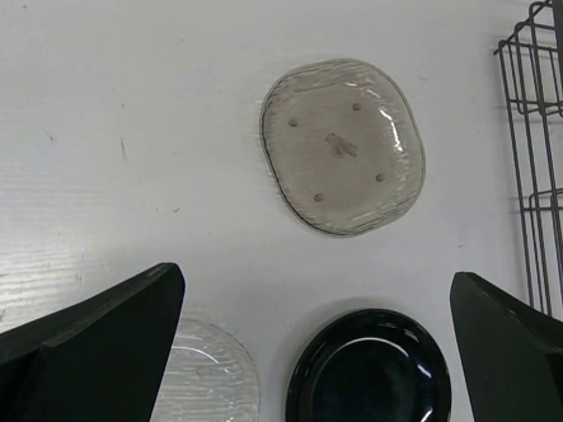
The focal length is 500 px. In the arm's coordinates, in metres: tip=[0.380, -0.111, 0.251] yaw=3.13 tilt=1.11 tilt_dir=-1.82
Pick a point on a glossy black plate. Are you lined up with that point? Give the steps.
Glossy black plate: pixel (369, 385)
Going straight down, the gripper lands at: (185, 296)
Error right in the picture ≈ 0.151 m
Error up in the picture ≈ -0.069 m
Picture right, in the arm's axes = (cos(yaw), sin(yaw)) = (cos(3.13), sin(3.13)) = (-1.000, 0.012)
Picture up, in the arm's axes = (-sin(yaw), cos(yaw)) = (-0.012, -1.000)
Move = error right × picture right + error up × picture up = 0.151 × (-1.000, 0.012) + (-0.069) × (-0.012, -1.000) = (-0.150, 0.071) m
Target = tip + move = (0.380, -0.111) + (-0.150, 0.071) = (0.230, -0.040) m
Length of the move = √((-0.150)² + 0.071²) = 0.166 m
Lined up (within 0.02 m)? 0.166 ≥ 0.02, so no
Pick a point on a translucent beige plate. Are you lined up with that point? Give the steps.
Translucent beige plate: pixel (338, 127)
Going straight down, the gripper lands at: (185, 296)
Error right in the picture ≈ 0.119 m
Error up in the picture ≈ 0.146 m
Picture right, in the arm's axes = (cos(yaw), sin(yaw)) = (cos(3.13), sin(3.13)) = (-1.000, 0.012)
Picture up, in the arm's axes = (-sin(yaw), cos(yaw)) = (-0.012, -1.000)
Move = error right × picture right + error up × picture up = 0.119 × (-1.000, 0.012) + 0.146 × (-0.012, -1.000) = (-0.121, -0.145) m
Target = tip + move = (0.380, -0.111) + (-0.121, -0.145) = (0.259, -0.256) m
Length of the move = √((-0.121)² + (-0.145)²) = 0.189 m
Lined up (within 0.02 m)? 0.189 ≥ 0.02, so no
